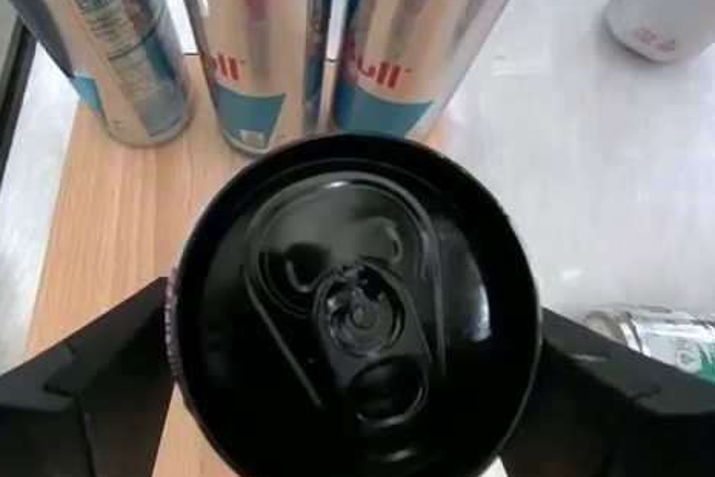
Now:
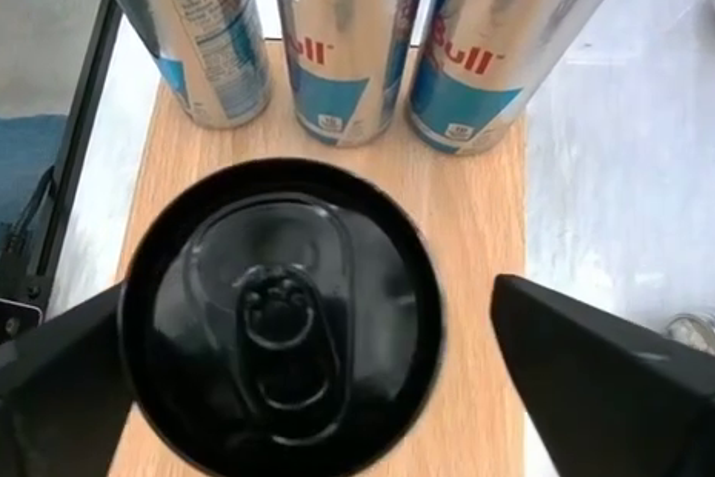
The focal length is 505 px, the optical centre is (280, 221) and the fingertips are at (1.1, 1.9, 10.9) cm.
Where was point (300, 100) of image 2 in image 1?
[221, 116]
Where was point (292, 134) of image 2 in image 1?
[217, 150]
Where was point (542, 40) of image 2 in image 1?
[447, 55]
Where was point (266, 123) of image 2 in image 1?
[191, 140]
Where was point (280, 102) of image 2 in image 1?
[204, 117]
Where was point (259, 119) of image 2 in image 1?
[182, 135]
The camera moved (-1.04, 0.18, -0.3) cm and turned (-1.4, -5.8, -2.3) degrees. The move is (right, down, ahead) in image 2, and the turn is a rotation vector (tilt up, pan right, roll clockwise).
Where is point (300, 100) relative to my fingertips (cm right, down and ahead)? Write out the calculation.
Match in image 1: (221, 116)
Lens distortion: small
Without the rotation = (221, 116) rotated by (1.4, 5.8, 2.3) degrees = (277, 102)
Disparity in x = 277 − 300 = -23 px
Pixels from centre = 277 − 280 = -3 px
Depth = (focal length × move right − pixels from centre × move ahead) ÷ disparity = (505 × (-1.04) − (-3) × (-0.3)) ÷ (-23) = (-525.2 − 0.9) ÷ (-23) = -526.1 ÷ (-23) = 22.9 cm
Right of the camera = (x − centre x) × depth ÷ focal length = (300 − 280) × 22.9 ÷ 505 = 0.9 cm
Down from the camera = (y − centre y) × depth ÷ focal length = (100 − 221) × 22.9 ÷ 505 = -5.5 cm
From the fingertips = (right, down, depth) − fingertips = (0.9, -5.5, 22.9) − (1.1, 1.9, 10.9) = (-0.2, -7.4, 12.0) cm
Between the fingers? no
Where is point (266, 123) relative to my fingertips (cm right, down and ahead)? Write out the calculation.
Match in image 1: (191, 140)
Lens distortion: small
Without the rotation = (191, 140) rotated by (1.4, 5.8, 2.3) degrees = (246, 126)
Disparity in x = 246 − 266 = -20 px
Pixels from centre = 246 − 280 = -34 px
Depth = (focal length × move right − pixels from centre × move ahead) ÷ disparity = (505 × (-1.04) − (-34) × (-0.3)) ÷ (-20) = (-525.2 − 10.2) ÷ (-20) = -535.4 ÷ (-20) = 26.8 cm
Right of the camera = (x − centre x) × depth ÷ focal length = (266 − 280) × 26.8 ÷ 505 = -0.7 cm
Down from the camera = (y − centre y) × depth ÷ focal length = (123 − 221) × 26.8 ÷ 505 = -5.2 cm
From the fingertips = (right, down, depth) − fingertips = (-0.7, -5.2, 26.8) − (1.1, 1.9, 10.9) = (-1.8, -7.1, 15.9) cm
Between the fingers? no
